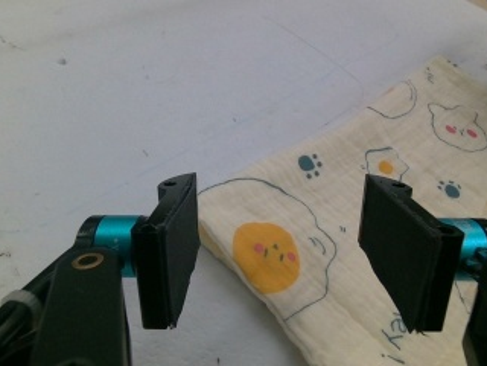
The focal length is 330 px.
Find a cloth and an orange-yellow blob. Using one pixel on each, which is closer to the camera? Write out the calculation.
Cloth: at (439, 136), depth ≈ 26.1 cm
Orange-yellow blob: at (265, 247), depth ≈ 16.3 cm
Compare the depths: 16.3 < 26.1
Closer to the camera: orange-yellow blob
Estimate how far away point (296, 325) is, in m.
0.151
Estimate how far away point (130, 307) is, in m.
0.141
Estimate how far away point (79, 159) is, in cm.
18.5
